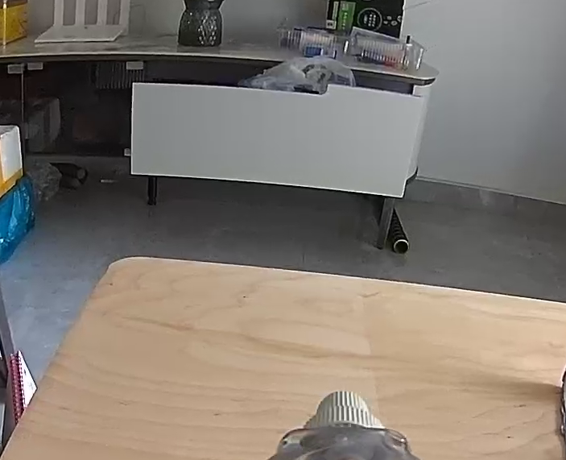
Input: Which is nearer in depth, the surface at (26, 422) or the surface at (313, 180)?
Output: The surface at (26, 422).
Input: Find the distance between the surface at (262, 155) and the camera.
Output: About 1.25 meters.
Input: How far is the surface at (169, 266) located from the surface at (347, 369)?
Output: About 0.19 meters.
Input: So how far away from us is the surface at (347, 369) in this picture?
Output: About 0.40 meters.
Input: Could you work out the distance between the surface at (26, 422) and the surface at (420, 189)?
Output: About 1.52 meters.
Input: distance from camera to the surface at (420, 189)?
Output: About 1.73 meters.
